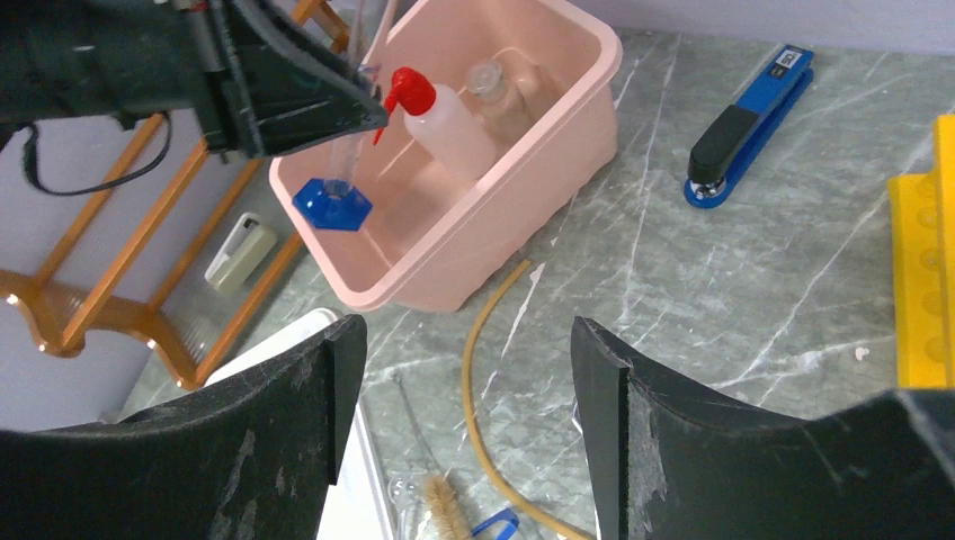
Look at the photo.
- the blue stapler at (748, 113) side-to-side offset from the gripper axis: Right by 0.214 m
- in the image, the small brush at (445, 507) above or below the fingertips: Below
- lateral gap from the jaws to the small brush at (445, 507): Left by 0.030 m
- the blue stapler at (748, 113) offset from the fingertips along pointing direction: 0.263 m
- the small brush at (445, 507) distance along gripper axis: 0.033 m
